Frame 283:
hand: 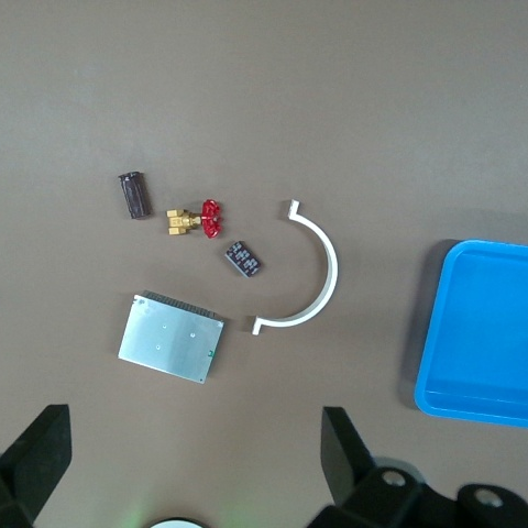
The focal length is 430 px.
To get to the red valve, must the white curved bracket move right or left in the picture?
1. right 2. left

2

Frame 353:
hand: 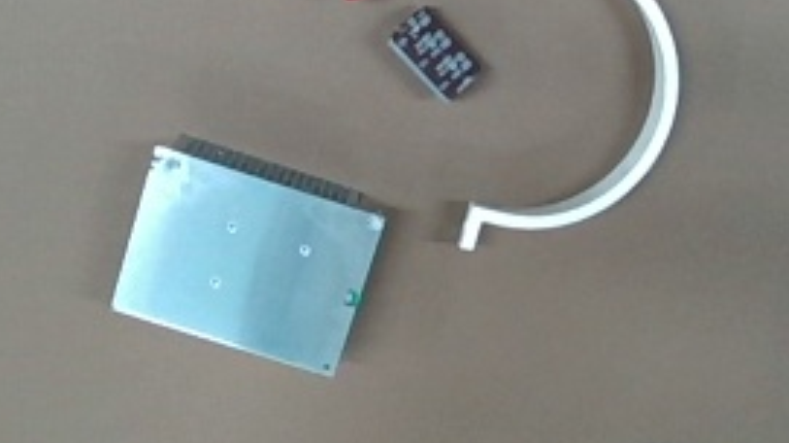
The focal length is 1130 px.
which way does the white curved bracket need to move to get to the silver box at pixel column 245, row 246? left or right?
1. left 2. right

1

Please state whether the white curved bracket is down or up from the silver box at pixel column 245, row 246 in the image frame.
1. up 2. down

1

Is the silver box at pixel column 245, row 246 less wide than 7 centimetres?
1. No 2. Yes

1

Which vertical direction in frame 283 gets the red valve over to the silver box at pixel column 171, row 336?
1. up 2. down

2

